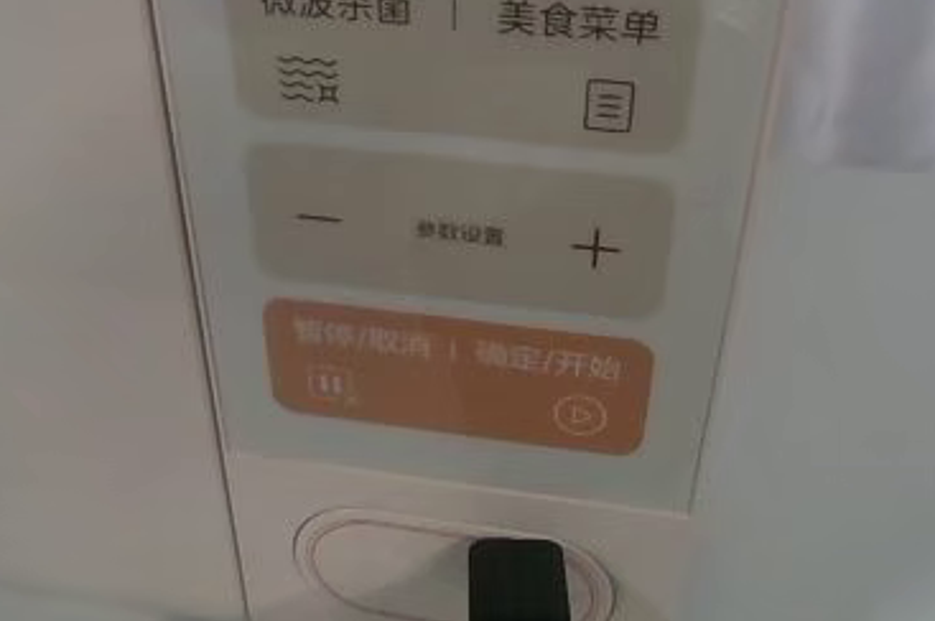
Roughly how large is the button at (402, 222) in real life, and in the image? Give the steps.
Real span ~ 5.7 cm
Edge pixels: (253, 207), (666, 251)
Span in the image = sqrt((666 - 253)**2 + (251 - 207)**2) = 415 px
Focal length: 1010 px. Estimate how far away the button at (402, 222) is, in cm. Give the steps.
Distance = focal length * real span / span in the image = 1010 * 5.7 / 415 = 13.9 cm
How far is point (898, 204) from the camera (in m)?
0.364
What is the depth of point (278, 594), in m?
0.189
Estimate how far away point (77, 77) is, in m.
0.136
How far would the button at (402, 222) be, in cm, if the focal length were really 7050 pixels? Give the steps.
Distance = focal length * real span / span in the image = 7050 * 5.7 / 415 = 96.8 cm
